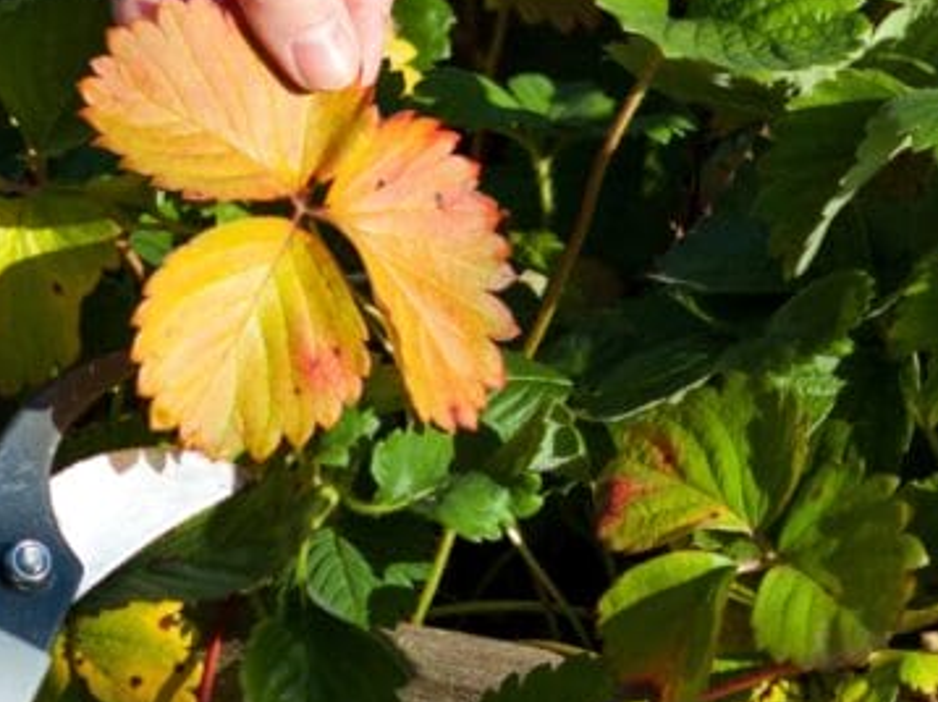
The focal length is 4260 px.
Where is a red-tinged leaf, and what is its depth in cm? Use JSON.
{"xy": [428, 260], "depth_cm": 91.6}
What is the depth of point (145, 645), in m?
0.965
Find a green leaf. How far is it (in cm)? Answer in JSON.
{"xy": [750, 1], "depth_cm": 96.6}
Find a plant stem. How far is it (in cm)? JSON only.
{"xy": [585, 205], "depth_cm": 98.0}
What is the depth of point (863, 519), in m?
0.916
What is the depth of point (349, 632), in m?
0.957
